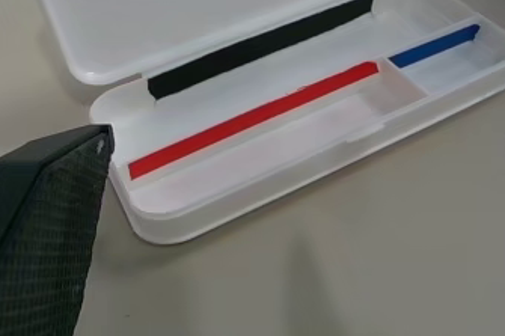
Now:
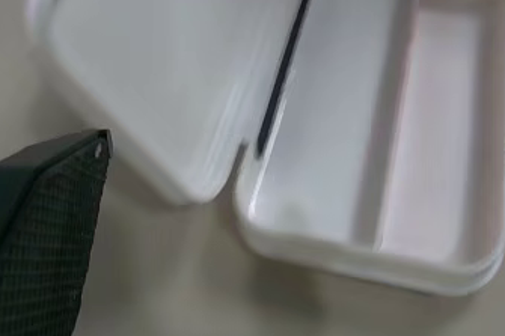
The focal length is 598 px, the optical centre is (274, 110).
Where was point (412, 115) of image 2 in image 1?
out of view
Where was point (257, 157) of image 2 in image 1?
moved
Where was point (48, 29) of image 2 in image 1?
moved
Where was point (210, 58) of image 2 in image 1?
moved
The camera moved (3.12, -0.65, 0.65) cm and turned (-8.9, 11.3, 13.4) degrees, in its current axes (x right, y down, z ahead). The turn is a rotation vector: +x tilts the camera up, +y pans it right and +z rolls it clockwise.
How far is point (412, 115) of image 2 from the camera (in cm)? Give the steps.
Match in image 1: out of view, so can't triangulate
Depth by eye ~ 22.5 cm
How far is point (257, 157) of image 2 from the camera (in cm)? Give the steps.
Match in image 1: it moved, so can't triangulate
Depth by eye ~ 21.8 cm
